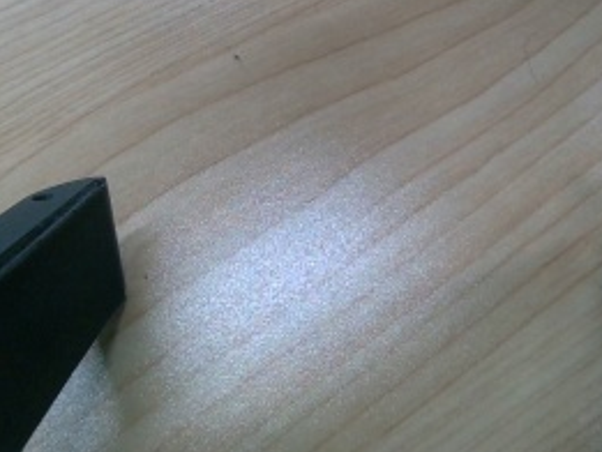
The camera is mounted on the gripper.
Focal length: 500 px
Depth of the spot at column 377, row 178 from the viewer in mm?
Answer: 103 mm
How far does the camera sit from the spot at column 437, row 77 in mm?
Answer: 112 mm
Find the distance between the spot at column 291, row 5 and the camera. Report lengths in mm.
Answer: 121 mm
depth from camera for the spot at column 157, row 349
Report lengths in mm.
Answer: 93 mm
Between the spot at column 437, row 77 and the spot at column 227, row 100, what's the distance in mm?
Answer: 48 mm
Tell me the distance from the camera to the spot at column 227, row 100. Report lengths in mm.
Answer: 112 mm
